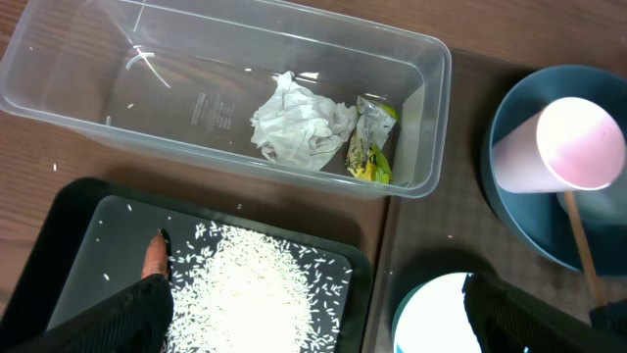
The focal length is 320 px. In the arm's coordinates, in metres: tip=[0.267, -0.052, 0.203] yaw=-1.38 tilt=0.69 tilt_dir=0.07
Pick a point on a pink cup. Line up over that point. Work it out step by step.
Pink cup: pixel (560, 155)
Going straight down, the gripper lands at: (291, 263)
Offset right in the image ≈ 0.218 m
Offset up in the image ≈ 0.090 m
Image right, in the arm's axes = (cos(yaw), sin(yaw)) = (cos(-1.38), sin(-1.38)) = (0.190, -0.982)
Image up, in the arm's axes = (-sin(yaw), cos(yaw)) = (0.982, 0.190)
Move = offset right × image right + offset up × image up = 0.218 × (0.190, -0.982) + 0.090 × (0.982, 0.190) = (0.130, -0.197) m
New position = tip + move = (0.267, -0.052) + (0.130, -0.197) = (0.397, -0.249) m
Distance to move = √(0.130² + (-0.197)²) = 0.236 m
Lined up before moving (within 0.02 m)? 0.236 ≥ 0.02, so no
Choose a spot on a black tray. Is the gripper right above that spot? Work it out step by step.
Black tray: pixel (90, 197)
Going straight down, the gripper lands at: (291, 263)
Offset right in the image ≈ -0.184 m
Offset up in the image ≈ 0.055 m
Image right, in the arm's axes = (cos(yaw), sin(yaw)) = (cos(-1.38), sin(-1.38)) = (0.190, -0.982)
Image up, in the arm's axes = (-sin(yaw), cos(yaw)) = (0.982, 0.190)
Move = offset right × image right + offset up × image up = -0.184 × (0.190, -0.982) + 0.055 × (0.982, 0.190) = (0.019, 0.191) m
New position = tip + move = (0.267, -0.052) + (0.019, 0.191) = (0.286, 0.139) m
Distance to move = √(0.019² + 0.191²) = 0.192 m
Lined up (within 0.02 m)? 0.192 ≥ 0.02, so no
